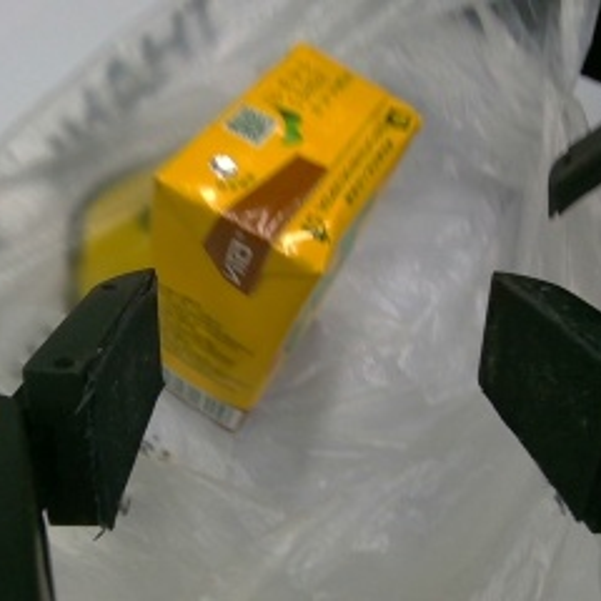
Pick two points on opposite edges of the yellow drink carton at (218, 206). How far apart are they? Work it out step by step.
True span ≈ 4.1 cm
Endpoints: (157, 170), (329, 272)
Span in pixels = √((329 − 157)² + (272 − 170)²) = 200 px
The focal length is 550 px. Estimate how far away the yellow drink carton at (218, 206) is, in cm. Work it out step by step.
Depth = focal length × true span ÷ span in pixels = 550 × 4.1 ÷ 200 = 11.3 cm
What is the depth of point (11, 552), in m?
0.048
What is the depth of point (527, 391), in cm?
9.0
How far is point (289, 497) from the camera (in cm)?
18.9
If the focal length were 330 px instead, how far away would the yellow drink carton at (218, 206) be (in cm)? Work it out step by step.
Depth = focal length × true span ÷ span in pixels = 330 × 4.1 ÷ 200 = 6.8 cm
